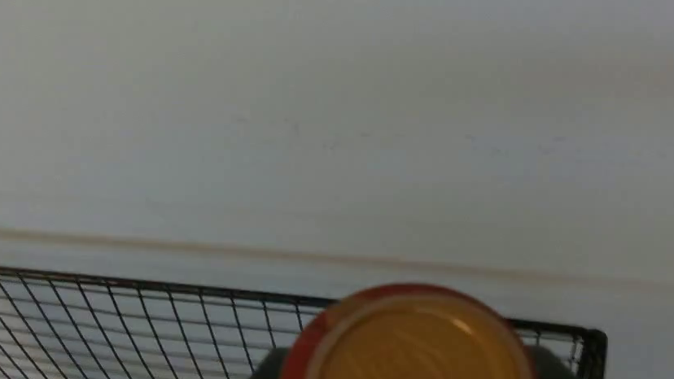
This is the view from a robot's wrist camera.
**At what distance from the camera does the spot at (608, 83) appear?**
approx. 0.264m

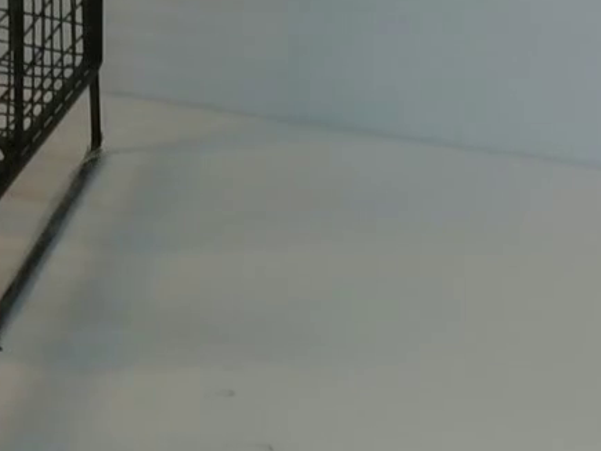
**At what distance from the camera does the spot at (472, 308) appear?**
approx. 0.464m

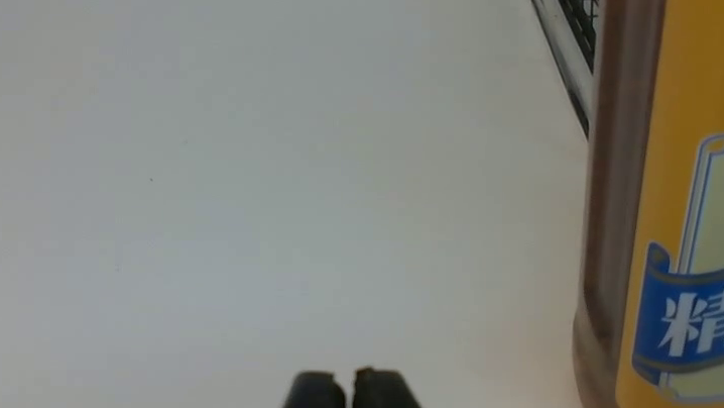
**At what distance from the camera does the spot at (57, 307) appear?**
approx. 0.323m

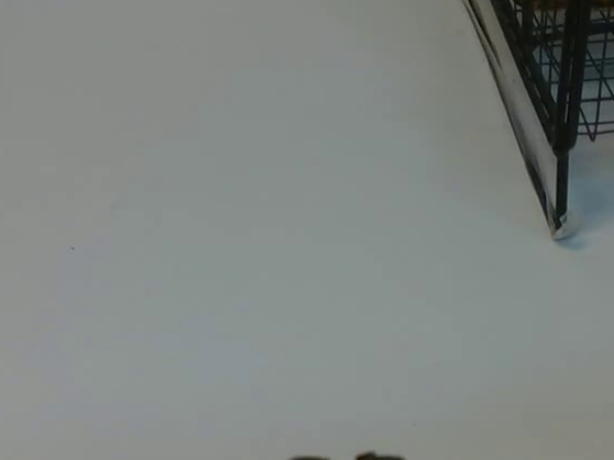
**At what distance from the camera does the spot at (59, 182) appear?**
approx. 0.407m

